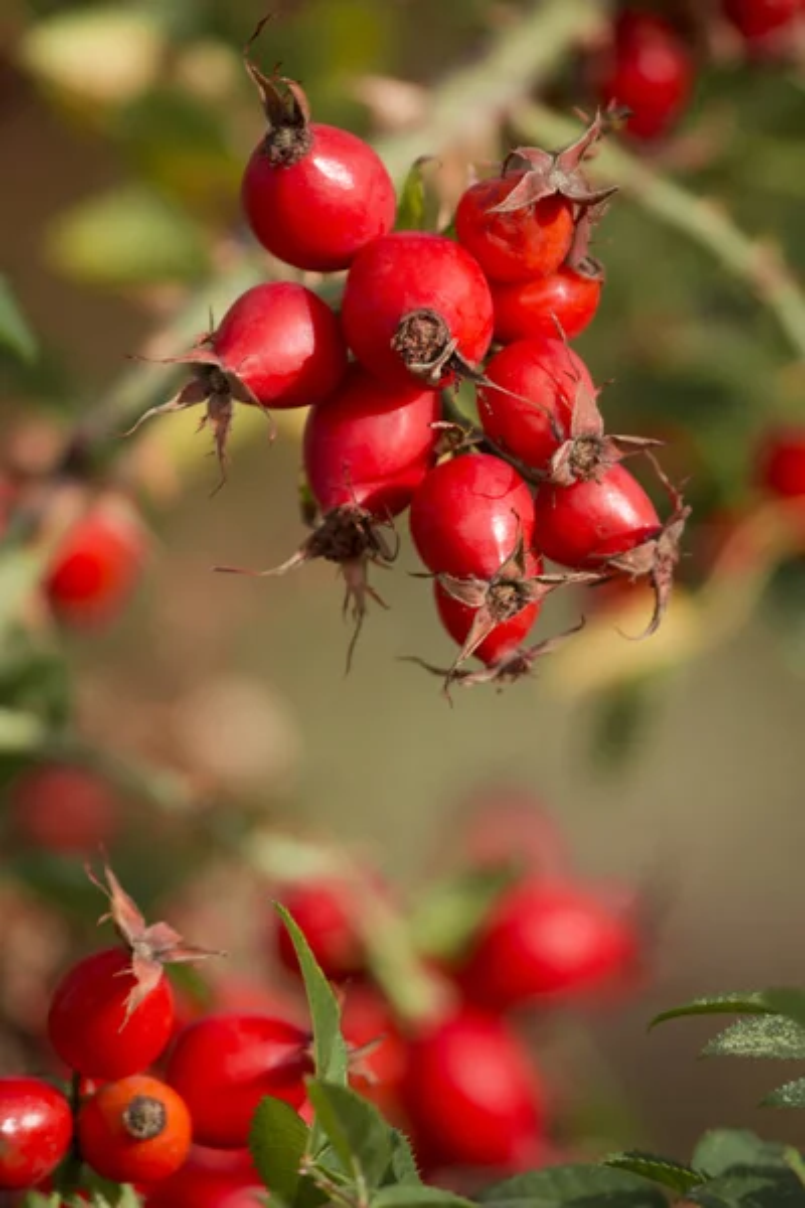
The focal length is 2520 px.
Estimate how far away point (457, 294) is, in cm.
22.7
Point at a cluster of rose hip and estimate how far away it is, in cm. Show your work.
Location: (415, 381)
Opposite edges: (252, 67), (651, 629)
Apparent span = sqrt((651 - 252)^2 + (629 - 67)^2) = 689 px
Actual span ≈ 6.4 cm
Distance = focal length * actual span / apparent span = 2520 * 6.4 / 689 = 23.4 cm
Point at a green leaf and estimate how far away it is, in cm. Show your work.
Location: (318, 1009)
Opposite edges: (278, 902), (341, 1086)
Apparent span = sqrt((341 - 278)^2 + (1086 - 902)^2) = 194 px
Actual span ≈ 1.7 cm
Distance = focal length * actual span / apparent span = 2520 * 1.7 / 194 = 22.1 cm
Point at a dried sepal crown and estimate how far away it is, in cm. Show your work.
Location: (143, 939)
Opposite edges: (89, 868), (162, 975)
Apparent span = sqrt((162 - 89)^2 + (975 - 868)^2) = 130 px
Actual span ≈ 1.2 cm
Distance = focal length * actual span / apparent span = 2520 * 1.2 / 130 = 23.3 cm
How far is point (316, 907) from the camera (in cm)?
34.9
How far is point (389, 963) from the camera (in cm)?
34.8
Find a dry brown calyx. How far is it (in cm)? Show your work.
Location: (657, 556)
Opposite edges: (638, 641), (669, 480)
Apparent span = sqrt((669 - 638)^2 + (641 - 480)^2) = 164 px
Actual span ≈ 1.5 cm
Distance = focal length * actual span / apparent span = 2520 * 1.5 / 164 = 23.0 cm
